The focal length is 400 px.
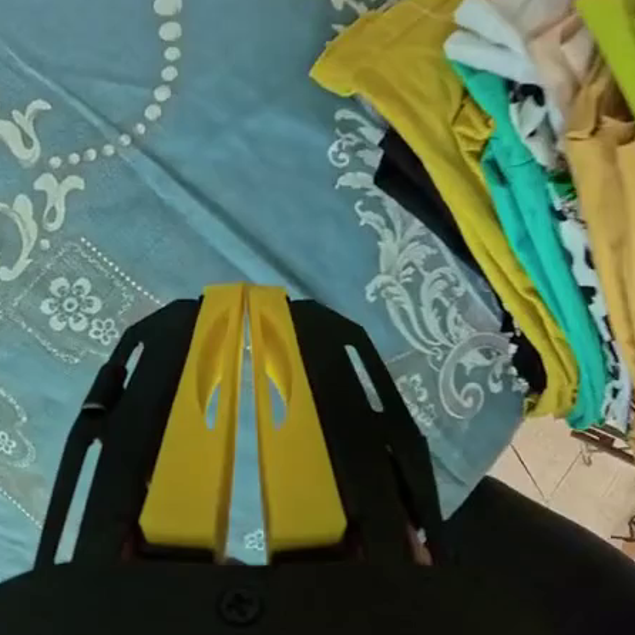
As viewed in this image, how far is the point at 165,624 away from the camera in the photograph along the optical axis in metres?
0.04

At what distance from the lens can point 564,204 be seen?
8.58 inches

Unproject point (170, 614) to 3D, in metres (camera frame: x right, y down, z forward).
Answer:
(-0.019, 0.042, 0.044)

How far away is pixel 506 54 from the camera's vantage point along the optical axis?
0.605 feet

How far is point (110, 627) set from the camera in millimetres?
40

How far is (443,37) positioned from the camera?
221 millimetres

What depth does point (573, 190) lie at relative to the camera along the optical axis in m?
0.21

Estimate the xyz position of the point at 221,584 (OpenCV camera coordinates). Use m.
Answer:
(-0.012, 0.039, 0.049)

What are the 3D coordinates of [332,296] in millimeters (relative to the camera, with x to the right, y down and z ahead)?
(11, -15, 288)

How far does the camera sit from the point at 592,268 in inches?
9.17

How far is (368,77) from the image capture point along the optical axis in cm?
21.7

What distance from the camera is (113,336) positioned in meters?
0.24
